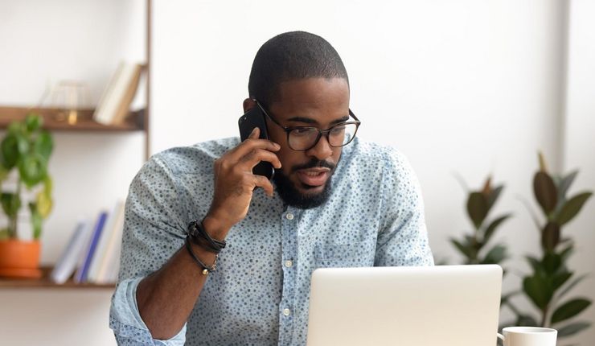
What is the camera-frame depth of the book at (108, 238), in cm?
300.0
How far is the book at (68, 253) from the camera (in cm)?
302.9
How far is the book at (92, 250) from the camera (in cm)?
301.2
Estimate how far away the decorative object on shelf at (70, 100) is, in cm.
316.0
